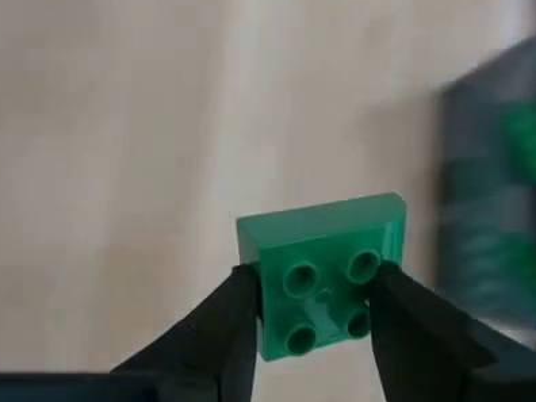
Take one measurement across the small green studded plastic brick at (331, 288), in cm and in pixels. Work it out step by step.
Real size ≈ 3.3 cm
Opposite edges: (318, 204), (340, 340)
Size in the image = sqrt((340 - 318)^2 + (340 - 204)^2) = 138 px
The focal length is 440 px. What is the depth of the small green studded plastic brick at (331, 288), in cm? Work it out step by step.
Distance = focal length * real size / size in the image = 440 * 3.3 / 138 = 10.5 cm
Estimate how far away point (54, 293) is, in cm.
20.3
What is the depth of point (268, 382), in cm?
24.5
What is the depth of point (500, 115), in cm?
27.7
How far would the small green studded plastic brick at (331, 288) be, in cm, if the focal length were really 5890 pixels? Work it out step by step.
Distance = focal length * real size / size in the image = 5890 * 3.3 / 138 = 140.8 cm
